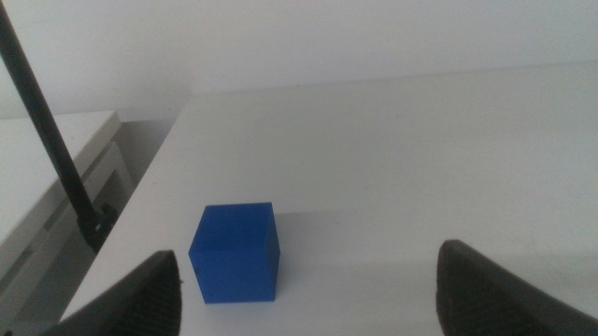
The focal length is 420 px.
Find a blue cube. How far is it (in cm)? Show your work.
Position in the image: (235, 250)
Endpoints: (232, 205), (236, 302)
Span in the image = √((236 − 232)² + (302 − 205)²) = 97 px
True span ≈ 6.4 cm
Distance = focal length × true span / span in the image = 420 × 6.4 / 97 = 27.7 cm
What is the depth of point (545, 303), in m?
0.08
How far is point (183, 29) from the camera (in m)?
0.57
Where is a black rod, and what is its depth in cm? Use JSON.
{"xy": [11, 50], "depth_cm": 36.0}
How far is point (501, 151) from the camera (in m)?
0.41
